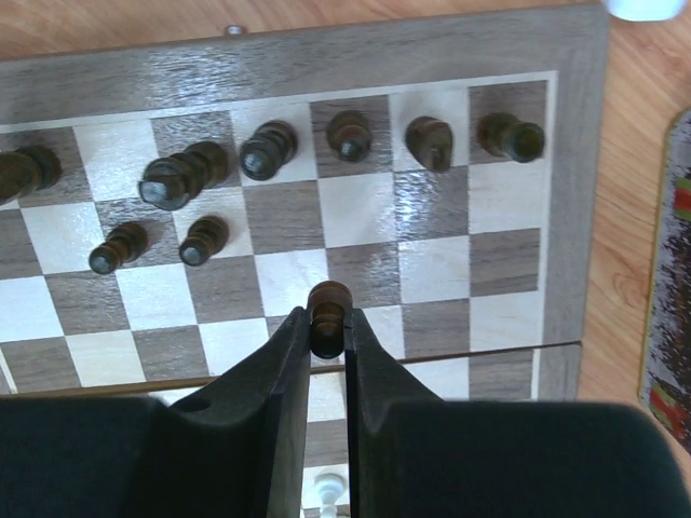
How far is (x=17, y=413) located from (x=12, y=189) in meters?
0.16

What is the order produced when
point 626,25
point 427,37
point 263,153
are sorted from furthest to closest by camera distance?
point 626,25
point 427,37
point 263,153

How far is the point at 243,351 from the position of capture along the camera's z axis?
0.707 ft

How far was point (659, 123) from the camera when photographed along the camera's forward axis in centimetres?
20.7

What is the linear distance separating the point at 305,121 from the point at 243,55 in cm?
3.2

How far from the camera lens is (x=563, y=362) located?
0.22 meters

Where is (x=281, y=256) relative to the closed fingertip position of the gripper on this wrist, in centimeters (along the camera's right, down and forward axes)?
(-2.2, -2.0, 5.0)

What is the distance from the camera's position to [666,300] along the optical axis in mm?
224

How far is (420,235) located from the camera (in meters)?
0.20

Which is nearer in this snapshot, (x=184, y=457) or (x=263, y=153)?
(x=184, y=457)

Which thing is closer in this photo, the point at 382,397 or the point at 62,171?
the point at 382,397

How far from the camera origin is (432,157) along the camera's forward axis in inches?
5.86

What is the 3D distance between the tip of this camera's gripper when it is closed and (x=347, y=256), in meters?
0.05

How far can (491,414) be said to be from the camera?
1.30 inches

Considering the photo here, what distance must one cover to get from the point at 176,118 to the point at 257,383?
13.0cm

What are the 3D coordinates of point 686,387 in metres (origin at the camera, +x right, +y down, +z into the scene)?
(0.162, 0.061, 0.218)

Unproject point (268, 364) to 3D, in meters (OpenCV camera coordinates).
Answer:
(-0.016, 0.022, 0.096)

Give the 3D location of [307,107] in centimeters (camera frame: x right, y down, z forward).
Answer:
(-1.5, -5.8, 17.8)

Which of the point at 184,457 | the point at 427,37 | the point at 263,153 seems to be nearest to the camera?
the point at 184,457

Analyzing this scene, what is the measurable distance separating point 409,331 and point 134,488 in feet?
0.61

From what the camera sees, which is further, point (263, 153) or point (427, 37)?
point (427, 37)

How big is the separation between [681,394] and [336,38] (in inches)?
8.99

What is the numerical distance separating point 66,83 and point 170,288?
3.50 inches

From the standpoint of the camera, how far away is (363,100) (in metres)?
0.18

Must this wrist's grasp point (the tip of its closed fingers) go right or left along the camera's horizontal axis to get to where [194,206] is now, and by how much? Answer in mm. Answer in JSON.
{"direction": "left", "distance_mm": 57}

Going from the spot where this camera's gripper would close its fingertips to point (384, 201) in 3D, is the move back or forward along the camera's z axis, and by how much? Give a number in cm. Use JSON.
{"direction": "forward", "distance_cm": 4.2}

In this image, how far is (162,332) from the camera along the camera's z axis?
0.21m
